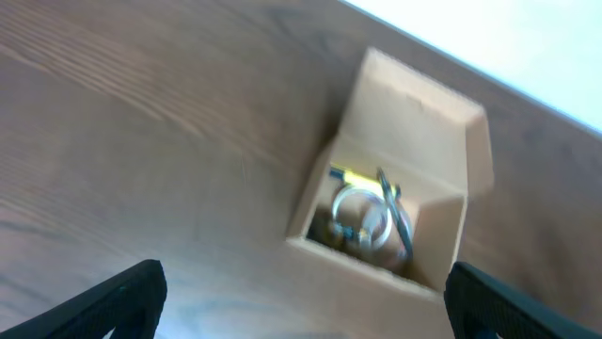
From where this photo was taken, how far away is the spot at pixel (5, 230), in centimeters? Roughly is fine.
It's roughly 35 centimeters from the lens.

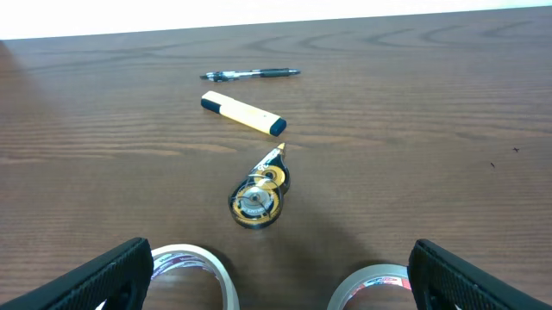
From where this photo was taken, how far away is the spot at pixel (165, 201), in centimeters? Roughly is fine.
It's roughly 26 centimeters from the lens.

